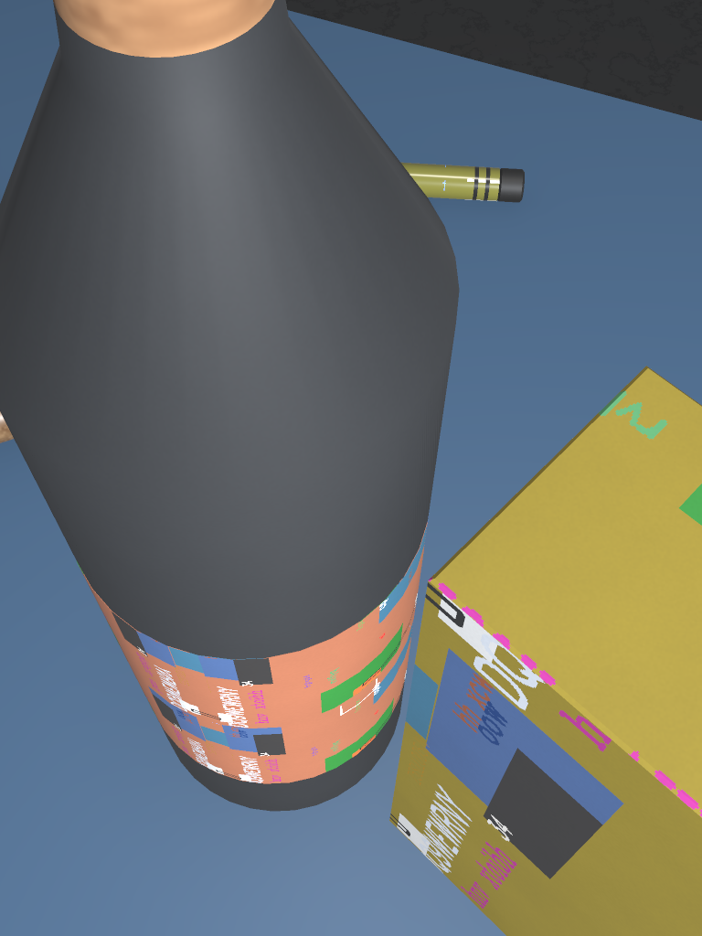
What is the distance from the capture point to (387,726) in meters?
0.362

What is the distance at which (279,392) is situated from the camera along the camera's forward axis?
0.171 meters

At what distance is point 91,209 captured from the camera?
0.156 m

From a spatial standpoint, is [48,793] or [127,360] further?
[48,793]

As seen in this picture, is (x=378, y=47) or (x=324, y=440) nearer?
(x=324, y=440)

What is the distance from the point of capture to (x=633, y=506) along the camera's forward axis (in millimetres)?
206

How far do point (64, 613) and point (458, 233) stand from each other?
244 millimetres

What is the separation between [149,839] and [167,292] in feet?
0.880

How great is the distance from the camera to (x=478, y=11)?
1589 millimetres

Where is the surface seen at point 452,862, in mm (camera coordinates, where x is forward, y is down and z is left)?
(347, 124, -32)

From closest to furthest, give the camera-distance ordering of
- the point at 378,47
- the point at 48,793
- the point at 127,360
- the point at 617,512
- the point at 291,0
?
the point at 127,360 → the point at 617,512 → the point at 48,793 → the point at 378,47 → the point at 291,0

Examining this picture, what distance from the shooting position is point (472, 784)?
0.269m

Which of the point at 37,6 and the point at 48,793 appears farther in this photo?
the point at 37,6

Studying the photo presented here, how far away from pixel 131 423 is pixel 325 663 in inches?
4.21

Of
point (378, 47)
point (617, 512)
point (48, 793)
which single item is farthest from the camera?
point (378, 47)

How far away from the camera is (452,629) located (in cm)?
20.7

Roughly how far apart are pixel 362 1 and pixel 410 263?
1.555 metres

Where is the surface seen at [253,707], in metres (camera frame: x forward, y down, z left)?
(0.277, 0.060, 0.024)

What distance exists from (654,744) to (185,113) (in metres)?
0.124

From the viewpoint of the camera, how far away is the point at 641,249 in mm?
504

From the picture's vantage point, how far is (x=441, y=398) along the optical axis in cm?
20.7

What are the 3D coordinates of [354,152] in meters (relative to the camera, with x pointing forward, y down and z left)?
(0.167, -0.048, 0.000)

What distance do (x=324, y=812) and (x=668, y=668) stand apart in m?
0.218
